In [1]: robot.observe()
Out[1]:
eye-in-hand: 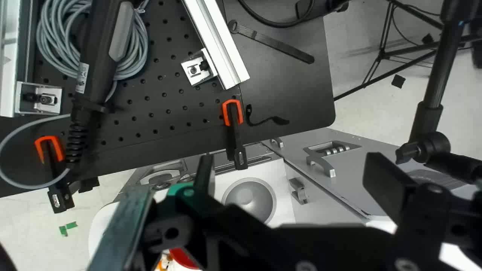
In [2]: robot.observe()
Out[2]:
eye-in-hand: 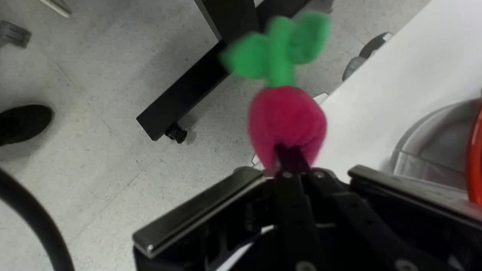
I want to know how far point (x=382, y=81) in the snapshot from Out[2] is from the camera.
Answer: Looks like 21.3 cm.
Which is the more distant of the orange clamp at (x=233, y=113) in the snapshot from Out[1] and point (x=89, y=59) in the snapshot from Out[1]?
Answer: The orange clamp at (x=233, y=113) in the snapshot from Out[1] lies farther out.
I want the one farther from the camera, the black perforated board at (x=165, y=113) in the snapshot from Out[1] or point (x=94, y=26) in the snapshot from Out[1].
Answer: The black perforated board at (x=165, y=113) in the snapshot from Out[1] sits farther back.
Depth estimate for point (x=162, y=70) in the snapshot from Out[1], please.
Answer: Its depth is about 41.2 cm.
